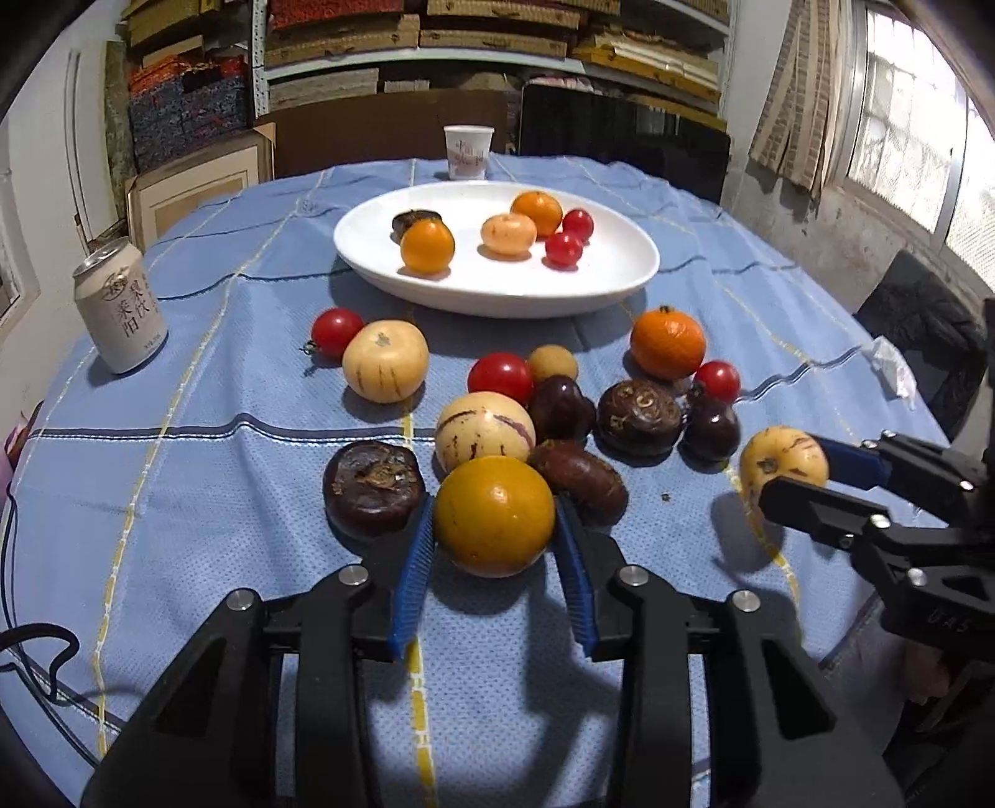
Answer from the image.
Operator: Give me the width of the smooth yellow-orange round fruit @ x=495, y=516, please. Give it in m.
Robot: The estimated width of the smooth yellow-orange round fruit @ x=495, y=516 is 0.035 metres.
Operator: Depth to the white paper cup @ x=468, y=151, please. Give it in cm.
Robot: The distance between the lens and the white paper cup @ x=468, y=151 is 44.9 centimetres.
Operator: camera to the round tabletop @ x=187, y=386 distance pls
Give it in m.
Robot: The estimated depth of the round tabletop @ x=187, y=386 from the camera is 0.182 metres.
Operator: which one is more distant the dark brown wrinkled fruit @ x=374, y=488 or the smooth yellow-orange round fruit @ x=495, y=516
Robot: Of the pair the dark brown wrinkled fruit @ x=374, y=488 and the smooth yellow-orange round fruit @ x=495, y=516, the one farther out is the dark brown wrinkled fruit.
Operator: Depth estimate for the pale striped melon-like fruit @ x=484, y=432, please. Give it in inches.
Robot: The estimated depth of the pale striped melon-like fruit @ x=484, y=432 from the camera is 5.5 inches.
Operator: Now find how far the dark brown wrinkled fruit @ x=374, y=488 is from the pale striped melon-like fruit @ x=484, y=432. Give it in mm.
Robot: The distance separating the pale striped melon-like fruit @ x=484, y=432 and the dark brown wrinkled fruit @ x=374, y=488 is roughly 45 millimetres.
